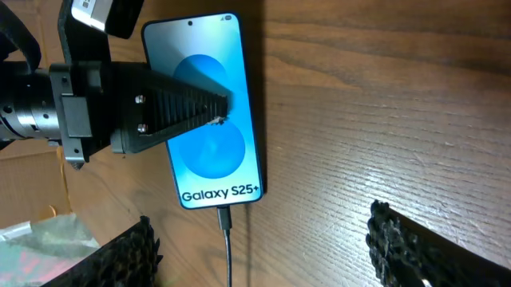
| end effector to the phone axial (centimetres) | 13.6 |
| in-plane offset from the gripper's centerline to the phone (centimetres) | 4.6 to the left, 5.7 up |
